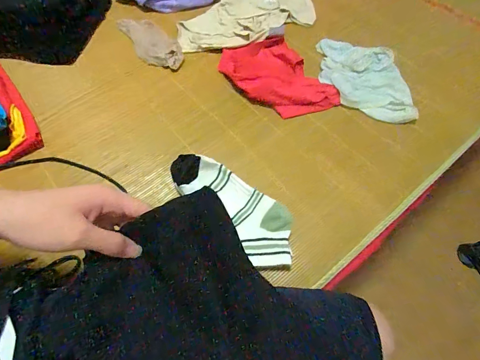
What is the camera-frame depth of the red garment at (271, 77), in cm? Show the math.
Edge pixels: (222, 51), (340, 103)
True size across the line of sight ≈ 23.2 cm
Apparent size = sqrt((340 - 222)^2 + (103 - 51)^2) = 129 px
Focal length ≈ 320 px
Distance from the camera = focal length * true size / apparent size = 320 * 23.2 / 129 = 57.6 cm
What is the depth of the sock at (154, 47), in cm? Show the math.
Edge pixels: (118, 20), (180, 66)
True size across the line of sight ≈ 15.4 cm
Apparent size = sqrt((180 - 118)^2 + (66 - 20)^2) = 77 px
Distance from the camera = focal length * true size / apparent size = 320 * 15.4 / 77 = 64.0 cm
